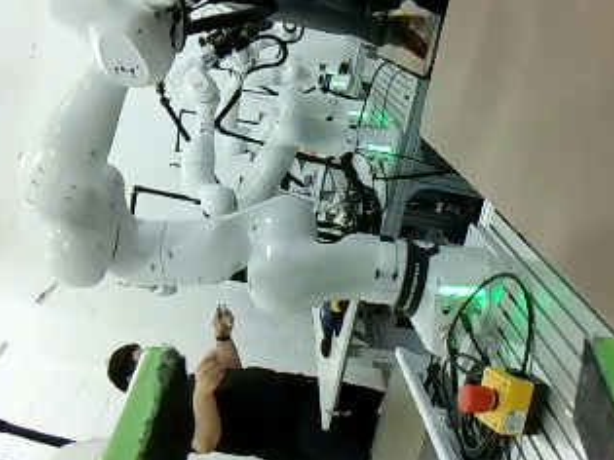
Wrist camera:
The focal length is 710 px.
I wonder if the spot at pixel [273, 266] is further away from the camera than the spot at pixel [76, 404].

no

For this image, determine the depth of the spot at pixel [156, 16]. Use a full sentence.

The distance from the camera to the spot at pixel [156, 16] comes out to 73.4 centimetres.

how far away is the spot at pixel [575, 234] from the camera in this shot
Use a full sentence.

The depth of the spot at pixel [575, 234] is 58.1 centimetres.

